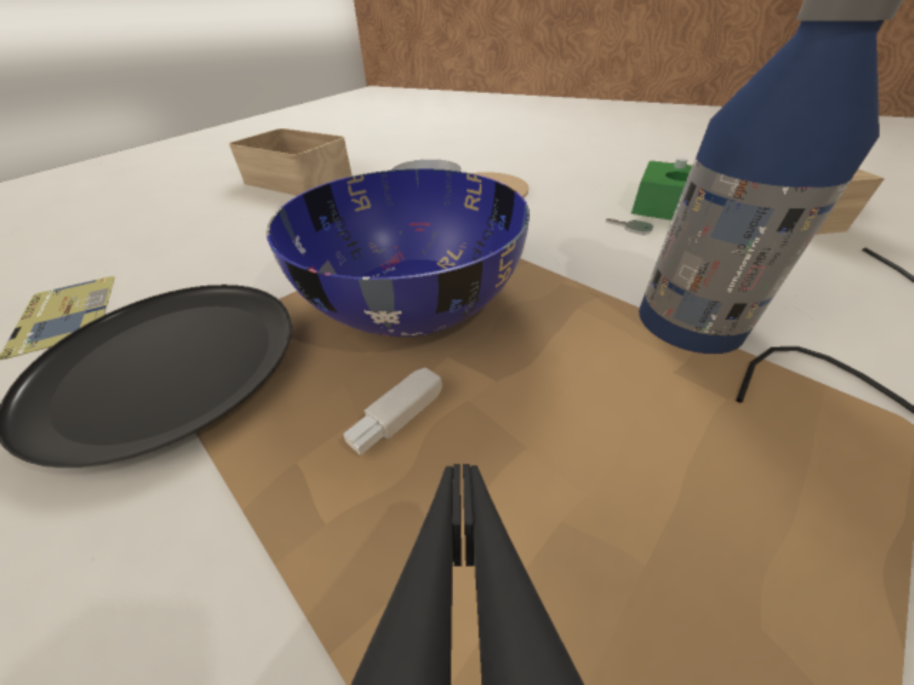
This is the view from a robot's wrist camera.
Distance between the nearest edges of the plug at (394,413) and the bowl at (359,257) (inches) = 0.9
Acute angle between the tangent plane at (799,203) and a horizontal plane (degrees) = 90
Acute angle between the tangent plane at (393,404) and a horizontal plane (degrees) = 1
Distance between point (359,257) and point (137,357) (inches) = 6.3
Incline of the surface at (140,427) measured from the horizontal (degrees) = 0
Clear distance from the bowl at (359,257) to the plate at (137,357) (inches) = 0.8
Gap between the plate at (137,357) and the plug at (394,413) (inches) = 2.4
